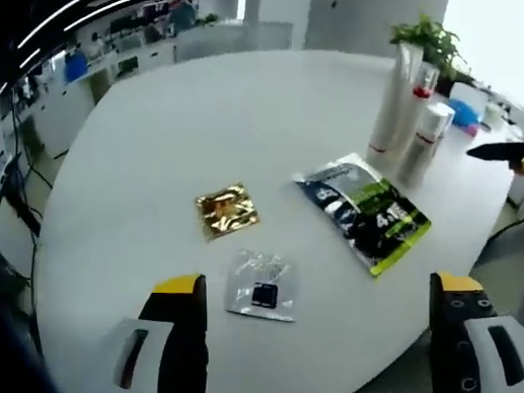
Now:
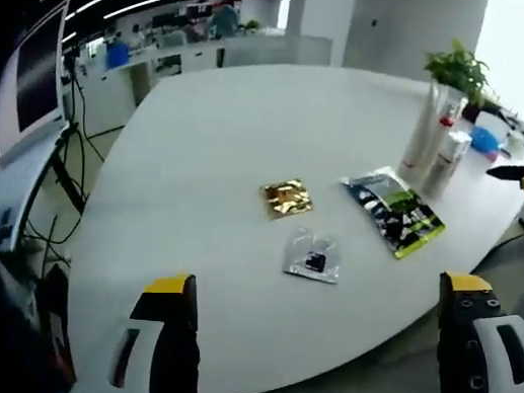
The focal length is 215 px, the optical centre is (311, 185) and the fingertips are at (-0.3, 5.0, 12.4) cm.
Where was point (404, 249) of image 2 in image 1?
[382, 262]
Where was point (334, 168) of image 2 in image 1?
[289, 163]
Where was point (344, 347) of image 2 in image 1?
out of view
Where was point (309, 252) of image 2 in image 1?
[255, 283]
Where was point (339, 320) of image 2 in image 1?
[303, 368]
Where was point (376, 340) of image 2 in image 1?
[354, 385]
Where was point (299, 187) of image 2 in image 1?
[241, 194]
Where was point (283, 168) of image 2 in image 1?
[228, 172]
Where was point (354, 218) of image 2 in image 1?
[313, 226]
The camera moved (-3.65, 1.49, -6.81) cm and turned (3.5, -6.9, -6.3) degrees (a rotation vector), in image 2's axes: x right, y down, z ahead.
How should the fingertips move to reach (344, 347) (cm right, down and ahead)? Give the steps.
In image 1: out of view, so can't triangulate
Estimated depth ≈ 16.4 cm
Right of the camera ≈ 3.2 cm
Down from the camera ≈ 15.9 cm
Offset = (right, down, depth) − fingertips = (3.2, 15.9, 16.4) − (-0.3, 5.0, 12.4) = (3.5, 10.9, 4.0) cm
Is that point where the fingertips would close? no
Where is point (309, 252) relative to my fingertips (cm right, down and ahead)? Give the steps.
In image 1: (255, 283)
Lens distortion: too large to triangulate
Estimated depth ≈ 24.5 cm
Right of the camera ≈ -0.2 cm
Down from the camera ≈ 7.9 cm
Offset = (right, down, depth) − fingertips = (-0.2, 7.9, 24.5) − (-0.3, 5.0, 12.4) = (0.1, 2.9, 12.1) cm
Is that point where the fingertips would close? no
